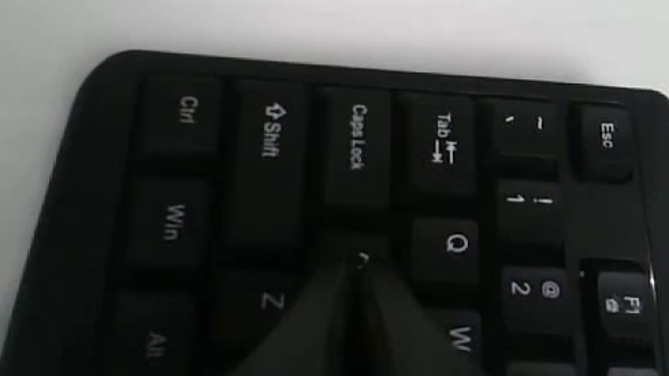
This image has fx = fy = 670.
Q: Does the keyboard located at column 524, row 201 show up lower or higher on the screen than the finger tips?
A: higher
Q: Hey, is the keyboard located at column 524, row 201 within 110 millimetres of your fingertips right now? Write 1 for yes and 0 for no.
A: 1
